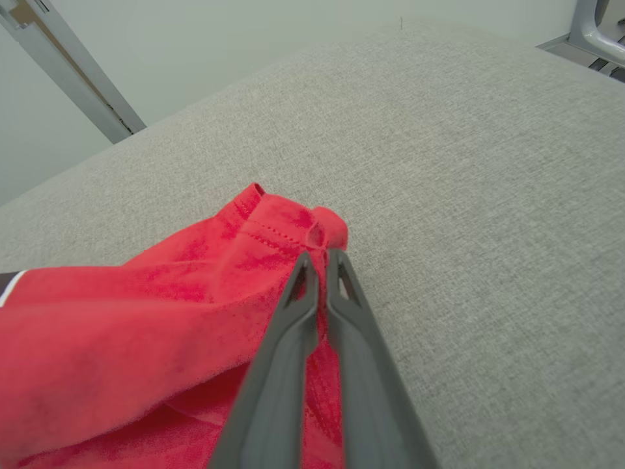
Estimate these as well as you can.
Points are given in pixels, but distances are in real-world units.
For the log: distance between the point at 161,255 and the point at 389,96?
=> Estimated: 194 millimeters.
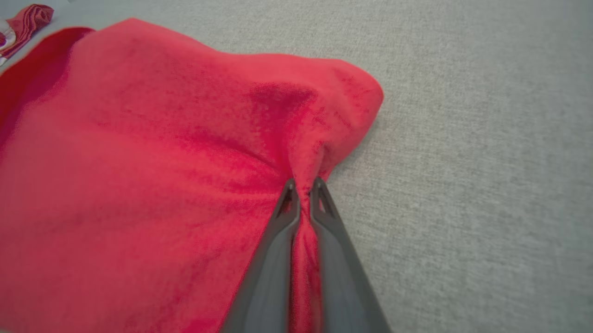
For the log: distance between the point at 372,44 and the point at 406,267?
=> Estimated: 142 millimeters.
